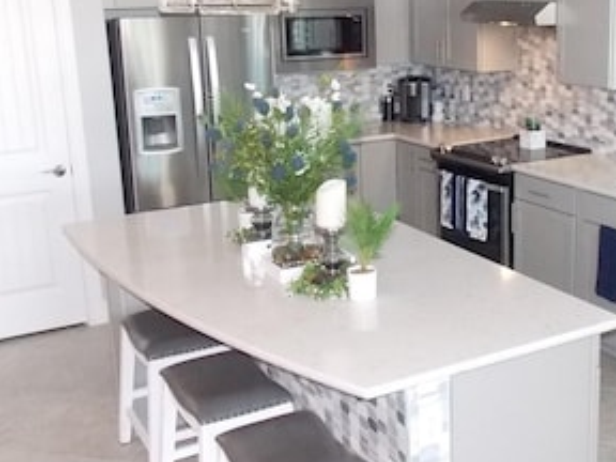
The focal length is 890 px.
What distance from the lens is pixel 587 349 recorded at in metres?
2.65

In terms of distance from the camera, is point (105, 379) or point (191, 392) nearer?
point (191, 392)

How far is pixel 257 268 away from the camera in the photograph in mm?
3166

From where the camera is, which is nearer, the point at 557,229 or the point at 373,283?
the point at 373,283

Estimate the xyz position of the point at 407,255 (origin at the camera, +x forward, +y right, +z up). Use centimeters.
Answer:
(329, 37, -9)

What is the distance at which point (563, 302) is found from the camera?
108 inches

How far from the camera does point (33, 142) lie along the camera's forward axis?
503 cm

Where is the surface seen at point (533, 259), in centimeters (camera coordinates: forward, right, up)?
(477, 124, -16)

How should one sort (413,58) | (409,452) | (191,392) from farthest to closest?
(413,58)
(191,392)
(409,452)

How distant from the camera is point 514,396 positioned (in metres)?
2.56

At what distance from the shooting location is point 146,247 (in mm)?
3562

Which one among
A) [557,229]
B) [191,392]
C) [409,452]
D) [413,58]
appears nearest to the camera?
[409,452]

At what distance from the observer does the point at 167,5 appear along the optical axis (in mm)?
3088

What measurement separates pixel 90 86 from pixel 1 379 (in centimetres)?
160

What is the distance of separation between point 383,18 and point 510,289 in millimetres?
3570

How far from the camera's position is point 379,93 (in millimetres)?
6447

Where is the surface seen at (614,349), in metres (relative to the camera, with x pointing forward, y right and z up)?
(4.37, 1.56, -0.61)

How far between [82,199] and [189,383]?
94.4 inches

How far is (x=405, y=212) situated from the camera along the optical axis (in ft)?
19.5

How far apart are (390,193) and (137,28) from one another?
194 cm

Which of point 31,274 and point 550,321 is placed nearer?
point 550,321

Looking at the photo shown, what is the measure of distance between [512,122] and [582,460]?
3360 mm

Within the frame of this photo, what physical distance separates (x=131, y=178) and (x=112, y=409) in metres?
1.46
